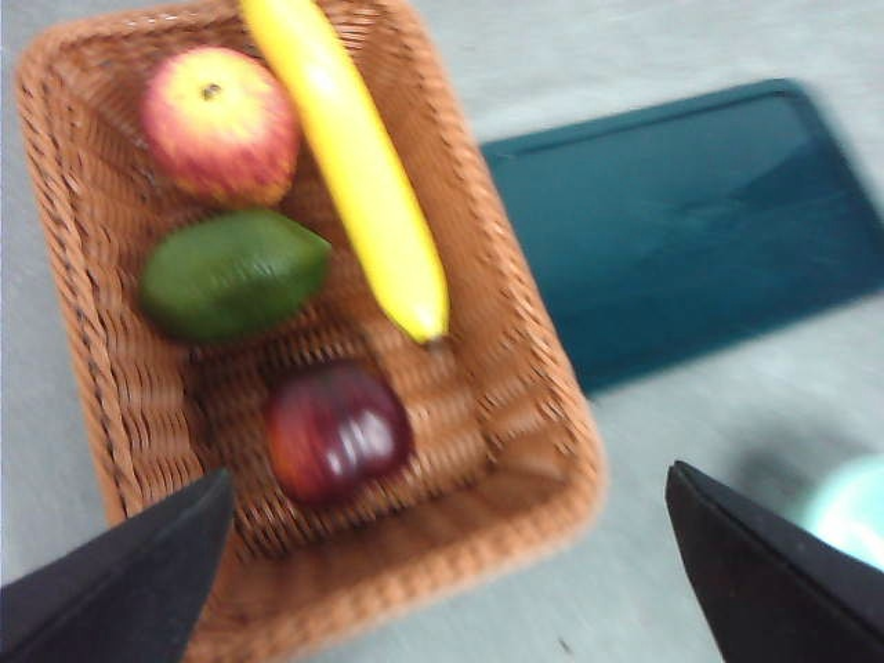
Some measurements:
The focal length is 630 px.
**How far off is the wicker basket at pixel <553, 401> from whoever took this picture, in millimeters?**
284 millimeters

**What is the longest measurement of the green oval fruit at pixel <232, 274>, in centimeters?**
8.6 centimeters

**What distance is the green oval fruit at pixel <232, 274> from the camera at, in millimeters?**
274 millimeters

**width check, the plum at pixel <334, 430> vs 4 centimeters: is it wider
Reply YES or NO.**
YES

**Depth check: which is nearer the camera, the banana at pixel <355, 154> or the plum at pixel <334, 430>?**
the plum

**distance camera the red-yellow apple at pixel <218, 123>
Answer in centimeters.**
27.8 centimeters

